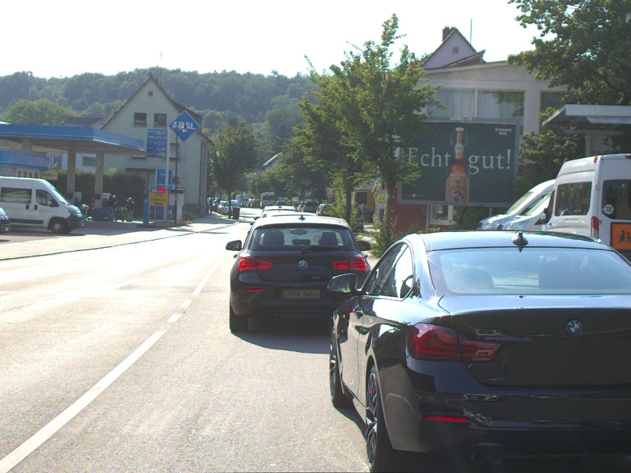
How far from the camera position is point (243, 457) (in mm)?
8280

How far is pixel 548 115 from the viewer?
4932 centimetres

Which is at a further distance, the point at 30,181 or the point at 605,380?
the point at 30,181

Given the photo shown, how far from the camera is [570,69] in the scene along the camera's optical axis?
4278 centimetres

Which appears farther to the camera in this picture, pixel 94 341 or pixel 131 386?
pixel 94 341

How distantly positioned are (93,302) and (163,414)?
11665mm

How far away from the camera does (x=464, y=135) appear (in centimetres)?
4349

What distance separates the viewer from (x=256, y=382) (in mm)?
11685

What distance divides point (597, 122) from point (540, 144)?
224 centimetres

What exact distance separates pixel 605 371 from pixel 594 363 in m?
0.08

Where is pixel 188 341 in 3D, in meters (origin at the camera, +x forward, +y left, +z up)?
(15.30, 1.43, -1.18)

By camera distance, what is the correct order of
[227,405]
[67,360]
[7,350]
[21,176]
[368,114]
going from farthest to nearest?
[21,176], [368,114], [7,350], [67,360], [227,405]

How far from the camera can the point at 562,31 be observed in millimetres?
44406

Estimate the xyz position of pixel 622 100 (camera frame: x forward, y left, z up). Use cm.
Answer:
(4256, -964, 425)

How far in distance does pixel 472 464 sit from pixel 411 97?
35024mm

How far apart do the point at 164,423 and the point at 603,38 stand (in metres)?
33.6

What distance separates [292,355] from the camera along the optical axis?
14090 millimetres

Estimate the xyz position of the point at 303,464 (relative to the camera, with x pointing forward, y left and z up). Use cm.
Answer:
(809, 7, -136)

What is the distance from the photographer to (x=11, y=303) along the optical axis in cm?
2100

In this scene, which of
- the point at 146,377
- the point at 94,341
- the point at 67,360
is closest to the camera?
the point at 146,377

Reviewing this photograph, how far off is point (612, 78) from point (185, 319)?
28023 millimetres

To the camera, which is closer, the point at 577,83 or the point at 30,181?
the point at 577,83

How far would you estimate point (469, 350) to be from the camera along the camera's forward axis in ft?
21.6
